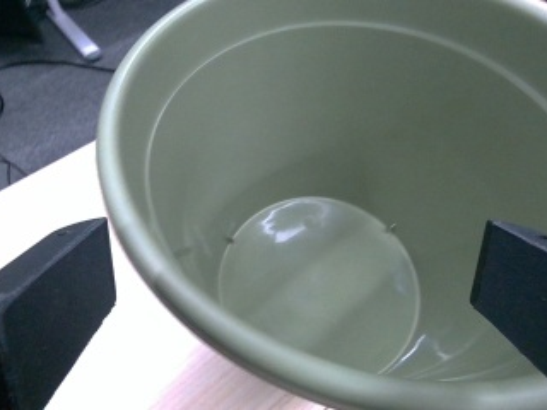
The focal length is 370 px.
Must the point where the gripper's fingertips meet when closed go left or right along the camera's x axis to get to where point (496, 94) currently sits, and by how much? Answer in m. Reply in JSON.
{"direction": "right", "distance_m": 0.108}

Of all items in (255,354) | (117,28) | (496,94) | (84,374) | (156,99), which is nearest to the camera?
(255,354)

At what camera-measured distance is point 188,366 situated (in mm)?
273

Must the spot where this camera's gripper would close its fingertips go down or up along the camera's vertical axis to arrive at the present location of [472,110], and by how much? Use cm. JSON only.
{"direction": "up", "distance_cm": 5.8}

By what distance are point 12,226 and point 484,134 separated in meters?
0.38

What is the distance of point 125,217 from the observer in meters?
0.10

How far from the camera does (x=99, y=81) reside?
1.44 m

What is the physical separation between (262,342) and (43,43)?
75.70 inches

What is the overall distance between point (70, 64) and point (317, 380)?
1.76 metres

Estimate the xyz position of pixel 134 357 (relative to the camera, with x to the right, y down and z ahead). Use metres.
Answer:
(-0.106, 0.116, 0.276)

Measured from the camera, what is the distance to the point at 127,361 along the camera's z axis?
0.27 meters

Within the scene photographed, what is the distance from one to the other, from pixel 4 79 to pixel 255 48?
67.30 inches

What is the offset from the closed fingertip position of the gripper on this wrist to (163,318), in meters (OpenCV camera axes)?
(-0.093, 0.083, 0.178)

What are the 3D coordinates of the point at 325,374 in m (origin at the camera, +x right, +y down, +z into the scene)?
(0.013, 0.043, 0.093)

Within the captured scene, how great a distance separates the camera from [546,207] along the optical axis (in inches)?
7.00

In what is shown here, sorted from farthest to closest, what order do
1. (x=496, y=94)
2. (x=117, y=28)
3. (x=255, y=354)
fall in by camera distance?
(x=117, y=28) → (x=496, y=94) → (x=255, y=354)

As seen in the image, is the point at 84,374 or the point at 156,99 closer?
the point at 156,99

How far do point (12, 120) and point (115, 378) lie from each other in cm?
143.0

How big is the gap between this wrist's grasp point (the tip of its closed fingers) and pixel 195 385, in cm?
20.5

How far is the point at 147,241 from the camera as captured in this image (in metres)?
0.10

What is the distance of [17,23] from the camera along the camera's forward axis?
5.033ft

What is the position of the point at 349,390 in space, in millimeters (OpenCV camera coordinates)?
(19, 46, 91)

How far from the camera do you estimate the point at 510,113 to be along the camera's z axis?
0.19 metres

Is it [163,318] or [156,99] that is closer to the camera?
[156,99]

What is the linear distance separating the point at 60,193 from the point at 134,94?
0.834ft

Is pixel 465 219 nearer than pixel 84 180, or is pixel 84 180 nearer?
pixel 465 219

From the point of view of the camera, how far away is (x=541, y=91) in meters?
0.18
